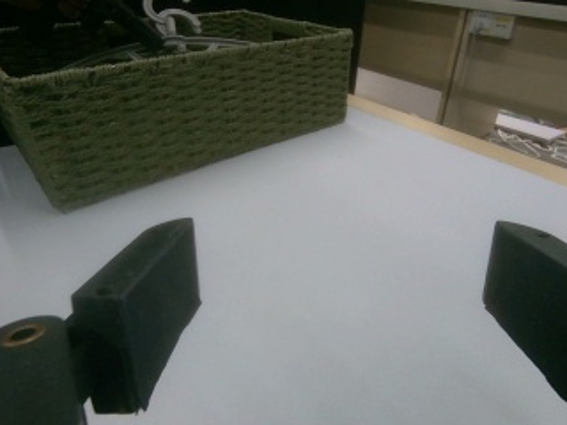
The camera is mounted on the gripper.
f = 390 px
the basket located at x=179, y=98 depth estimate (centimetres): 38
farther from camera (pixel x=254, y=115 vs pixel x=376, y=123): pixel x=376, y=123
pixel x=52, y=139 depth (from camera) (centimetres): 33
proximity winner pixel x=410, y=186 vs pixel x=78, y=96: pixel x=78, y=96
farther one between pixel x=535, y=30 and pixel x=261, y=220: pixel x=535, y=30
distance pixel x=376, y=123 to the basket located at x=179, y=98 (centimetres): 29
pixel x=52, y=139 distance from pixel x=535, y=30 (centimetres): 167
